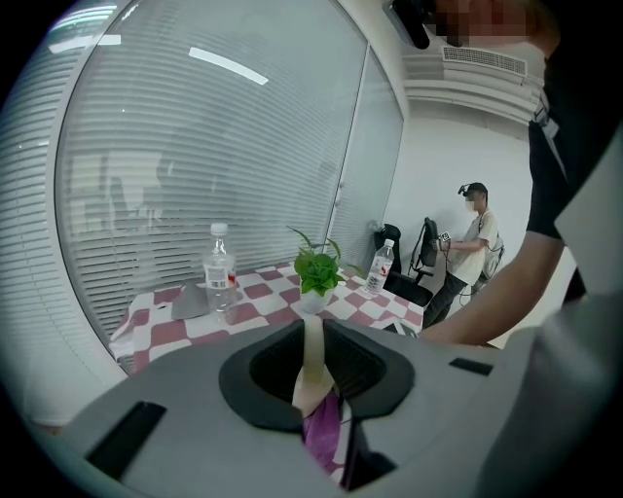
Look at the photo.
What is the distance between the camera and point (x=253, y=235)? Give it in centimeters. About 53.6cm.
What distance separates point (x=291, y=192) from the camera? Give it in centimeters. About 59.4cm.
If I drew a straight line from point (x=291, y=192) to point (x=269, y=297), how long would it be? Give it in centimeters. About 42.6cm.
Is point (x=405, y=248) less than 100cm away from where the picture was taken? No.
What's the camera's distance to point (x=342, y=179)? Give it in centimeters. About 78.7cm.
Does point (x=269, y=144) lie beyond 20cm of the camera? Yes.
